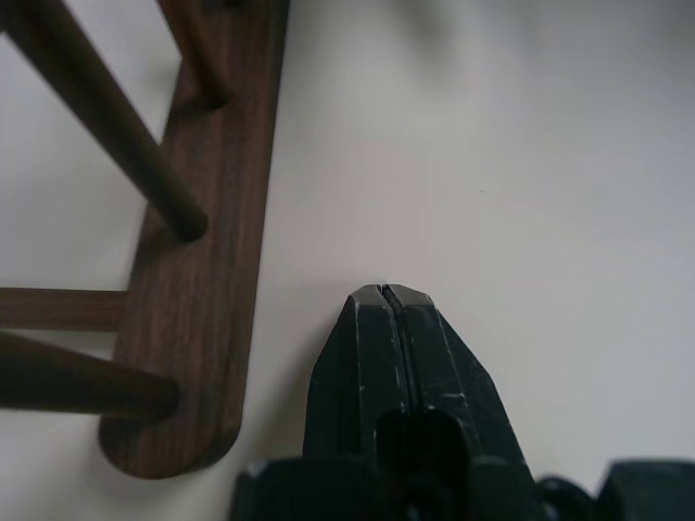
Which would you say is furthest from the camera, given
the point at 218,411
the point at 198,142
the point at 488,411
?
the point at 198,142

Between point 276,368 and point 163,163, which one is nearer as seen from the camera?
point 163,163

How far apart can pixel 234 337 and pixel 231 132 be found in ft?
0.17

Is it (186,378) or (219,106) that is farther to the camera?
(219,106)

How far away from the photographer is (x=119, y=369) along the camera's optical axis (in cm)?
6.9

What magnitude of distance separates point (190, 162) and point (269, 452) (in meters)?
0.07

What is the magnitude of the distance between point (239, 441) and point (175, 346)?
27 millimetres

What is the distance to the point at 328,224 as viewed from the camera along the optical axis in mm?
116

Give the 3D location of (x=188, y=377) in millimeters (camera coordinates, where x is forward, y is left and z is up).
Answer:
(88, 33, -24)

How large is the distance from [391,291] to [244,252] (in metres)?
0.04

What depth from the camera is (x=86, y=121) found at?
2.48 inches

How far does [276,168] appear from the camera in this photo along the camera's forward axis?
123mm

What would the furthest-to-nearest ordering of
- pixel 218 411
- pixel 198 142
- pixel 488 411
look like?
pixel 198 142 > pixel 218 411 > pixel 488 411

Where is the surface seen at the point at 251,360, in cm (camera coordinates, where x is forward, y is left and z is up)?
(10.4, 2.3, -2.4)

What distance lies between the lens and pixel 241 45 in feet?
0.40

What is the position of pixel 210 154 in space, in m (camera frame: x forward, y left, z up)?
(0.108, 0.035, 0.027)

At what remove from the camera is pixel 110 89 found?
0.06 m

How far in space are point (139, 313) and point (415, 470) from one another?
0.07m

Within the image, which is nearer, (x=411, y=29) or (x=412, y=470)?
(x=412, y=470)

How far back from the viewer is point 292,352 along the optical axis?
104 mm

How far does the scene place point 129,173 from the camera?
0.08m

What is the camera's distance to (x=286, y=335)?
10.6 centimetres

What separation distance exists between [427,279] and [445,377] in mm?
46
